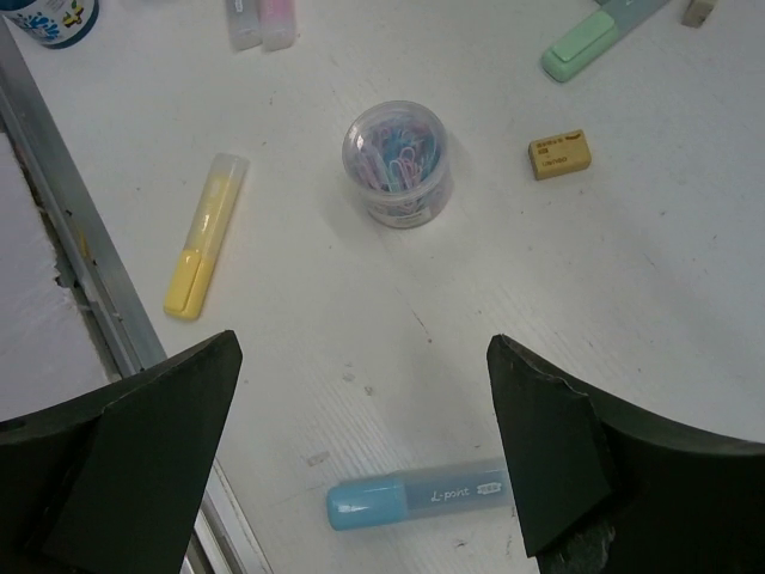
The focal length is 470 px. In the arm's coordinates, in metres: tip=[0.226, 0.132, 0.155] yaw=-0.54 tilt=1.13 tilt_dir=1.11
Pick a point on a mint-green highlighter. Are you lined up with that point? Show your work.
Mint-green highlighter: at (614, 20)
Where the gripper would land if lowered vertically: (410, 375)
Offset right in the image ≈ 0.131 m
Offset up in the image ≈ 0.217 m
Image right, in the arm's axes = (cos(yaw), sin(yaw)) = (cos(-0.54), sin(-0.54)) = (0.858, -0.514)
Image up, in the arm's axes = (-sin(yaw), cos(yaw)) = (0.514, 0.858)
Move = offset right * image right + offset up * image up = 0.131 * (0.858, -0.514) + 0.217 * (0.514, 0.858) = (0.224, 0.119) m
Goal = tip + move = (0.226, 0.132) + (0.224, 0.119) = (0.450, 0.251) m
Length of the move = sqrt(0.224^2 + 0.119^2) = 0.254 m
Lined up (within 0.02 m)? 0.254 >= 0.02, so no
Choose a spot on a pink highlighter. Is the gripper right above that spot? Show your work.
Pink highlighter: at (277, 29)
Where the gripper would land if lowered vertically: (410, 375)
Offset right in the image ≈ -0.095 m
Offset up in the image ≈ 0.248 m
Image right, in the arm's axes = (cos(yaw), sin(yaw)) = (cos(-0.54), sin(-0.54)) = (0.858, -0.514)
Image up, in the arm's axes = (-sin(yaw), cos(yaw)) = (0.514, 0.858)
Move = offset right * image right + offset up * image up = -0.095 * (0.858, -0.514) + 0.248 * (0.514, 0.858) = (0.046, 0.262) m
Goal = tip + move = (0.226, 0.132) + (0.046, 0.262) = (0.272, 0.394) m
Length of the move = sqrt(0.046^2 + 0.262^2) = 0.266 m
Lined up (within 0.02 m)? 0.266 >= 0.02, so no
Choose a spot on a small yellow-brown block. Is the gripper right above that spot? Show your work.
Small yellow-brown block: at (562, 154)
Where the gripper would land if lowered vertically: (410, 375)
Offset right in the image ≈ 0.094 m
Offset up in the image ≈ 0.131 m
Image right, in the arm's axes = (cos(yaw), sin(yaw)) = (cos(-0.54), sin(-0.54)) = (0.858, -0.514)
Image up, in the arm's axes = (-sin(yaw), cos(yaw)) = (0.514, 0.858)
Move = offset right * image right + offset up * image up = 0.094 * (0.858, -0.514) + 0.131 * (0.514, 0.858) = (0.148, 0.064) m
Goal = tip + move = (0.226, 0.132) + (0.148, 0.064) = (0.374, 0.196) m
Length of the move = sqrt(0.148^2 + 0.064^2) = 0.161 m
Lined up (within 0.02 m)? 0.161 >= 0.02, so no
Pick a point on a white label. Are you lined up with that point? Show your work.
White label: at (51, 23)
Where the gripper would land if lowered vertically: (410, 375)
Offset right in the image ≈ -0.281 m
Offset up in the image ≈ 0.273 m
Image right, in the arm's axes = (cos(yaw), sin(yaw)) = (cos(-0.54), sin(-0.54)) = (0.858, -0.514)
Image up, in the arm's axes = (-sin(yaw), cos(yaw)) = (0.514, 0.858)
Move = offset right * image right + offset up * image up = -0.281 * (0.858, -0.514) + 0.273 * (0.514, 0.858) = (-0.101, 0.379) m
Goal = tip + move = (0.226, 0.132) + (-0.101, 0.379) = (0.125, 0.511) m
Length of the move = sqrt((-0.101)^2 + 0.379^2) = 0.392 m
Lined up (within 0.02 m)? 0.392 >= 0.02, so no
